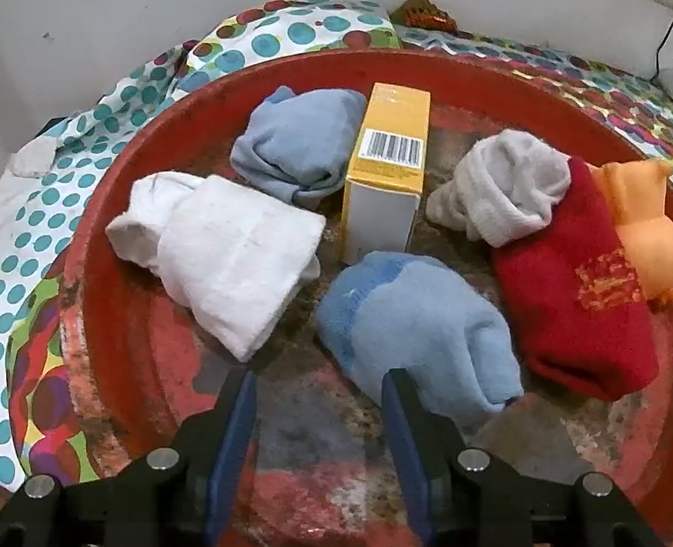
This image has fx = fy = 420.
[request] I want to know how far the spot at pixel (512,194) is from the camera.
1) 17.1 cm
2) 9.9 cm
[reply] 1
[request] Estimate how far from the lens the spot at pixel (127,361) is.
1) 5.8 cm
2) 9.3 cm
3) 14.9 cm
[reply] 3
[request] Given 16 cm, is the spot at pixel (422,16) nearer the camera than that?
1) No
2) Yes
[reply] 1
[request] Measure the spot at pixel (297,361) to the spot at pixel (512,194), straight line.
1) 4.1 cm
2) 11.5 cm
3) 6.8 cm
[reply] 2
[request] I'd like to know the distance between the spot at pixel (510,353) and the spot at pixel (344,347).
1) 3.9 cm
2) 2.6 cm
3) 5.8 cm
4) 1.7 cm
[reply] 3
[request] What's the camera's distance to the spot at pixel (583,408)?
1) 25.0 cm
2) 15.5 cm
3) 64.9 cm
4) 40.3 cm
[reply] 2
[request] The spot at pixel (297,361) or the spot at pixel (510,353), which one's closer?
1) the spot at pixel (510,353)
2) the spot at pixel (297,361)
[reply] 1
